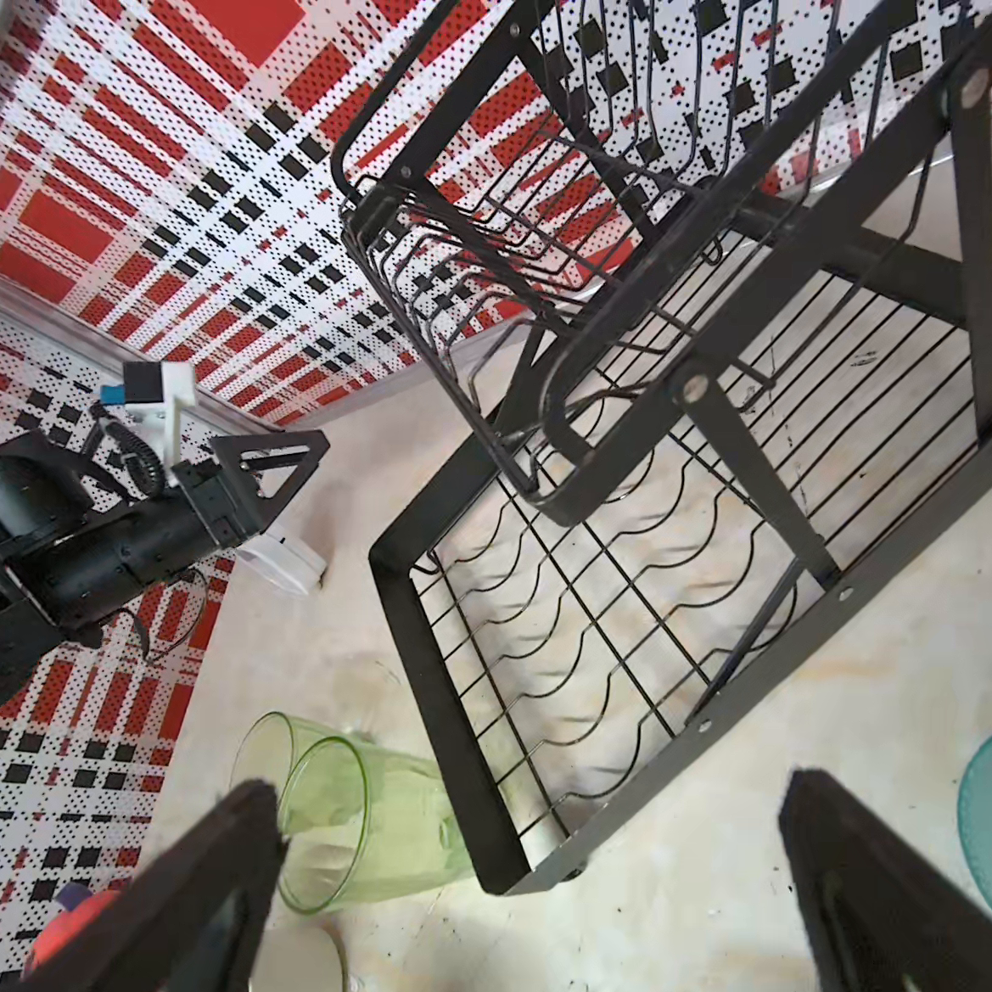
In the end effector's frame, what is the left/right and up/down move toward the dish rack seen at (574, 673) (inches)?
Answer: right: 1.4 inches, then down: 8.2 inches
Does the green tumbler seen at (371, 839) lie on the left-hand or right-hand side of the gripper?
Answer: left
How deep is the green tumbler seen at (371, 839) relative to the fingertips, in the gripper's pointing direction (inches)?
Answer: 5.2 inches
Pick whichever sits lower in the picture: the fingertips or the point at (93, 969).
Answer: the point at (93, 969)
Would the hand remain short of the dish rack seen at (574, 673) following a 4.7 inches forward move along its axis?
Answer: yes
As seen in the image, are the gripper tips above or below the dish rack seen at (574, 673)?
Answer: below
